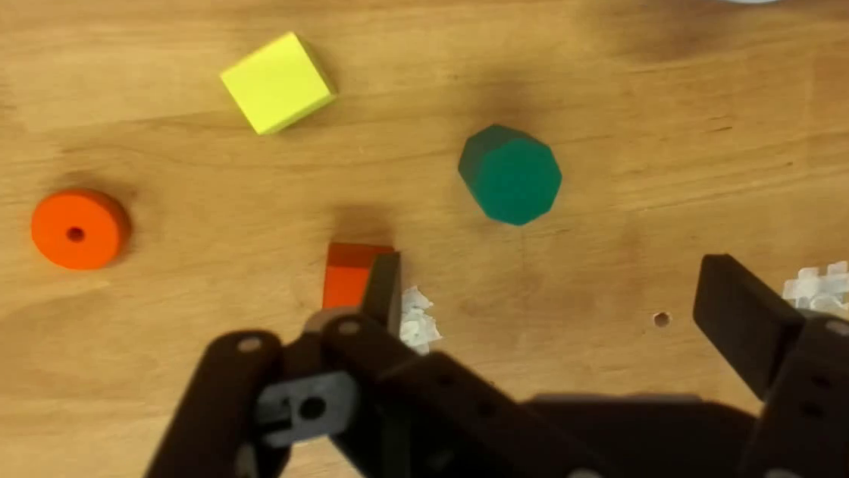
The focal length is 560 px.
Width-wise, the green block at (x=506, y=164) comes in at 38 mm.
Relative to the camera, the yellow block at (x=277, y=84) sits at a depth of 219 mm.
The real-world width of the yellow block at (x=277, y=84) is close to 34 mm.
